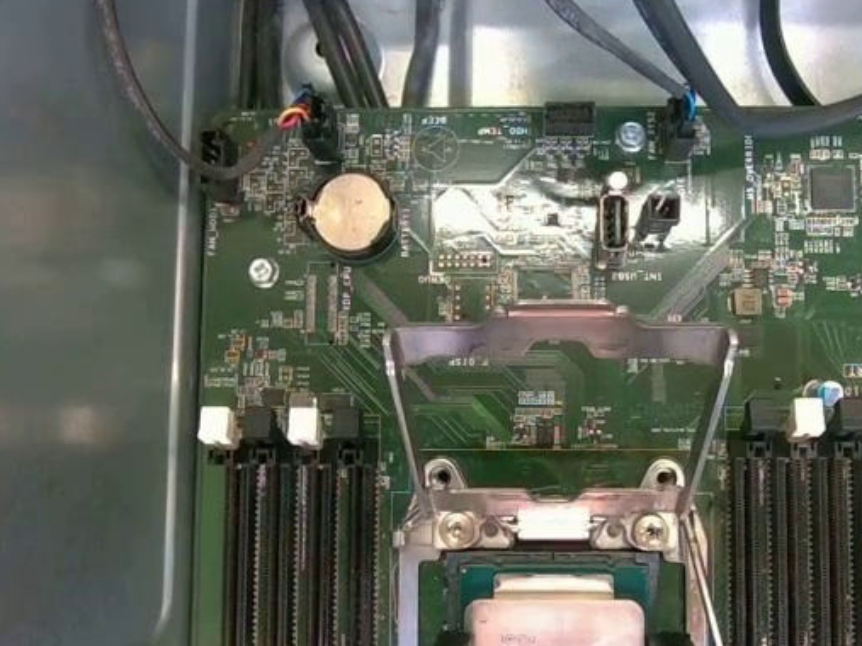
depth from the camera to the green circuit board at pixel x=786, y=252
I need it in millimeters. Roughly 172 mm from the viewpoint.
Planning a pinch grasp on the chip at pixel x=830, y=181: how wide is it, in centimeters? Roughly 1.1 cm.
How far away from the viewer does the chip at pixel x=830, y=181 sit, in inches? It's 6.8 in away.
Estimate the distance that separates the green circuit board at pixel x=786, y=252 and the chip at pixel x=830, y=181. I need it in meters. Around 0.022 m.
